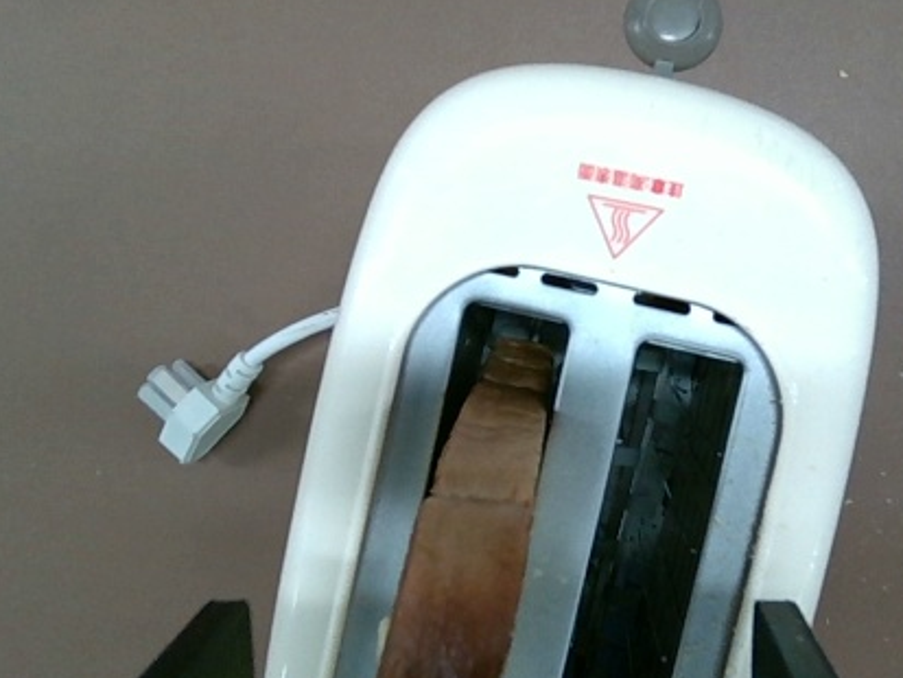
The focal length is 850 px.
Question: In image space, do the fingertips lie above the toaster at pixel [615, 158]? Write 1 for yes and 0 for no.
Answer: 0

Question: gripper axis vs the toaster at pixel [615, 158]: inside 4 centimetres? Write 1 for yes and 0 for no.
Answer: 0

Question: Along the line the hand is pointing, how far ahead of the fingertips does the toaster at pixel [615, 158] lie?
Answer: Approximately 0.03 metres

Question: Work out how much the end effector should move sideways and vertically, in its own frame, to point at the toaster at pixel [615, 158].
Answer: Right 0.02 metres, then up 0.09 metres

